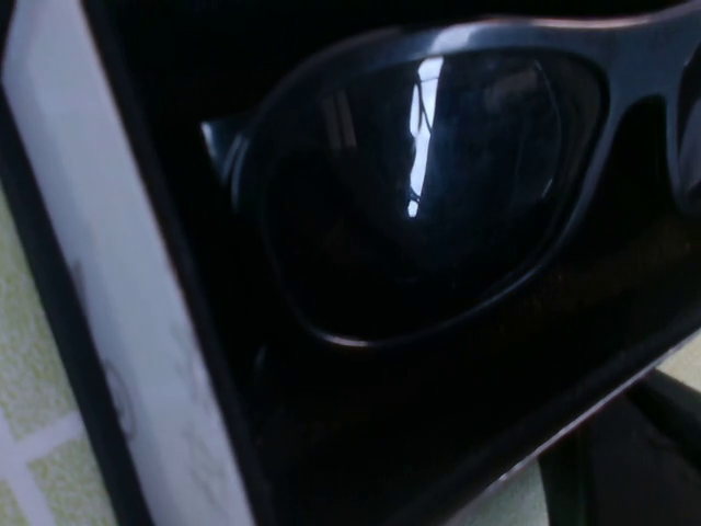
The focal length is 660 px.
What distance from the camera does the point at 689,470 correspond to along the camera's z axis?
0.262 ft

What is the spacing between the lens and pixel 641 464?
0.262ft

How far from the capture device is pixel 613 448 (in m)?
0.083

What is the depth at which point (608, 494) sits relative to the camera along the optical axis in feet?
0.240

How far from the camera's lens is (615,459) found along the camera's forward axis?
3.18 inches

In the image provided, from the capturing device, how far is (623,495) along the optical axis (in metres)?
0.073

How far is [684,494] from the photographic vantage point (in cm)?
7.4
